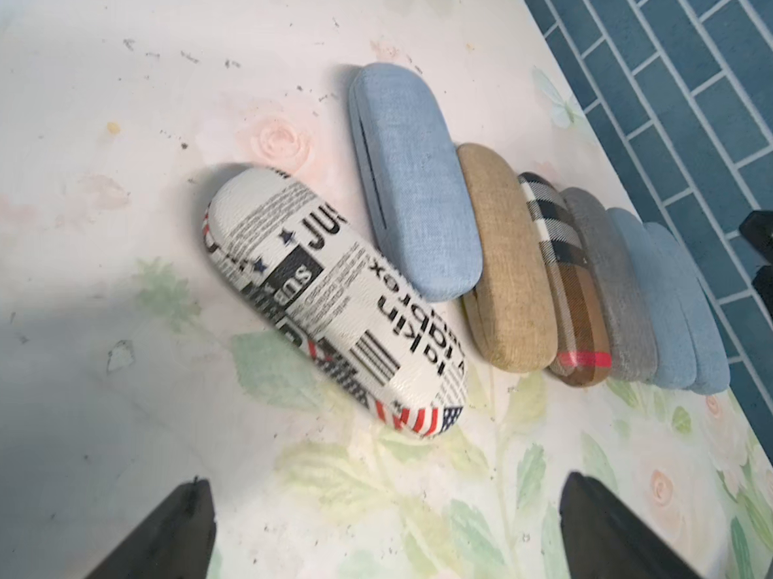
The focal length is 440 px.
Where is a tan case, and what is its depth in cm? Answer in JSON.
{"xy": [506, 259], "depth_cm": 28.3}
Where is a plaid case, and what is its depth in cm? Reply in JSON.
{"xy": [568, 285], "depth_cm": 31.0}
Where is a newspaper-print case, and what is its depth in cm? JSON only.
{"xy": [336, 292], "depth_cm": 20.2}
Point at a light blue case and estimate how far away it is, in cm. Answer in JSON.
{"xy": [414, 184], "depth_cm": 26.1}
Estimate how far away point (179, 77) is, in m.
0.246
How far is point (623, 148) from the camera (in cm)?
58.5
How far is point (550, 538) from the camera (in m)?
0.262
